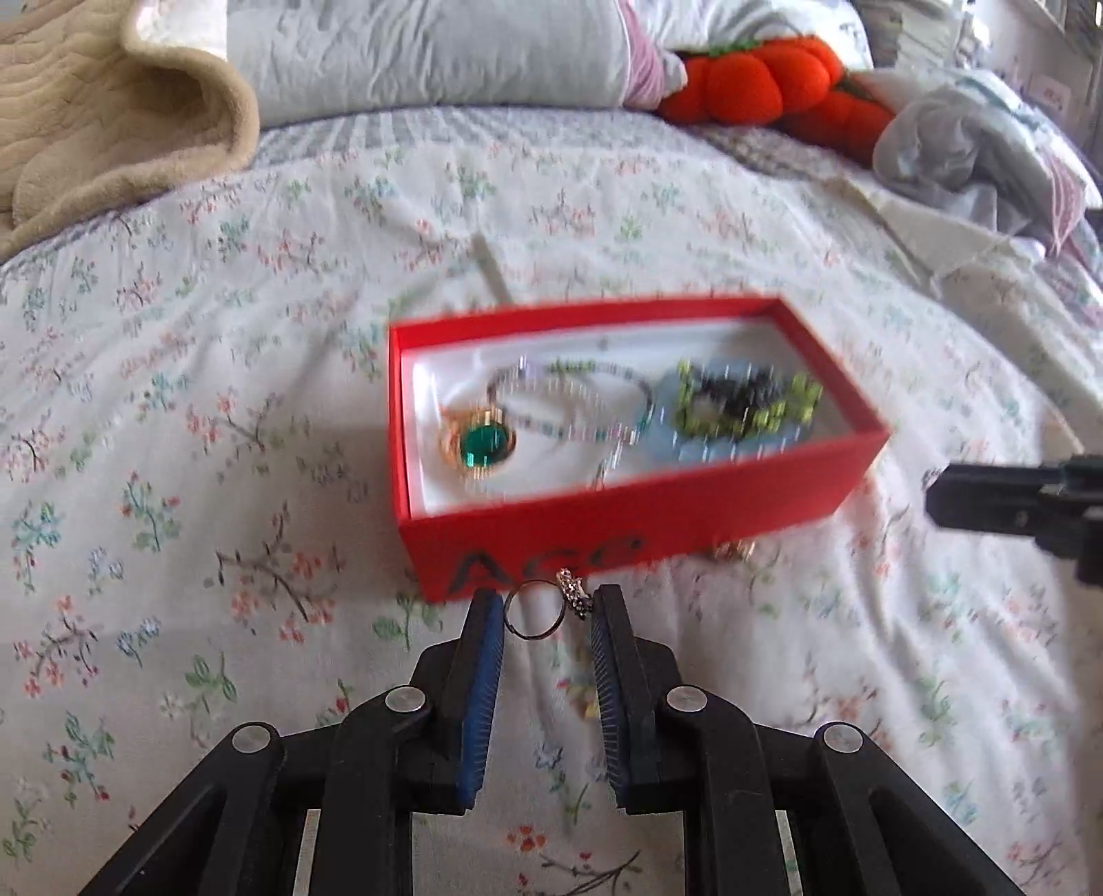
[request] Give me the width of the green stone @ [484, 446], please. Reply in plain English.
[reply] 16 millimeters or so.
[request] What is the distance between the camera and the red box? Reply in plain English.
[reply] Depth: 163 millimeters.
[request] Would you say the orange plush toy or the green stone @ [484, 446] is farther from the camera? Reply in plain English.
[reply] The more distant is the orange plush toy.
